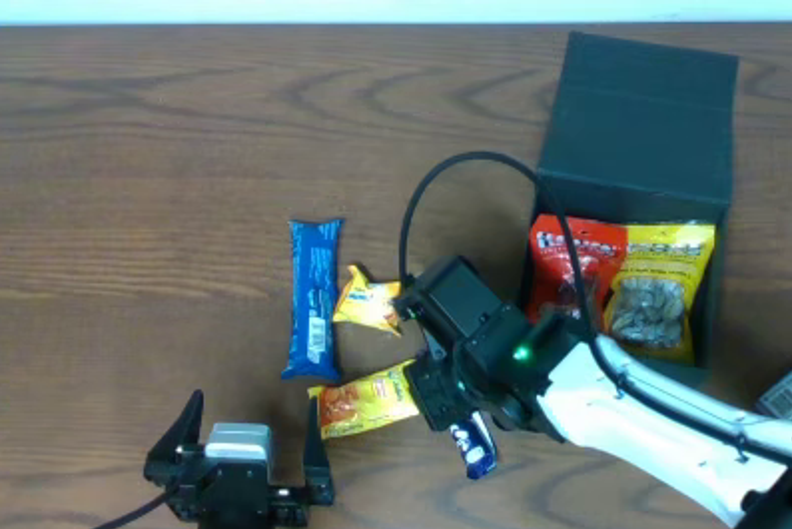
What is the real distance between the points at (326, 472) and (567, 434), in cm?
21.1
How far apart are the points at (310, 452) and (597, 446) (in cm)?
24.6
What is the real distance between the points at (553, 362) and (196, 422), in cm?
32.5
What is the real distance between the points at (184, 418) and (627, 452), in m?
0.365
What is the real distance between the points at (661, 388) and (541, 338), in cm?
10.7
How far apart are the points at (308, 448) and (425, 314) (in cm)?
14.9
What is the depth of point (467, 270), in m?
0.650
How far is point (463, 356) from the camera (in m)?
0.727
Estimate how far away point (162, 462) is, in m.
0.685
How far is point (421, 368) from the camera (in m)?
0.763
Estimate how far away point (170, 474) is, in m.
0.691
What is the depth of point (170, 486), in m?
0.680
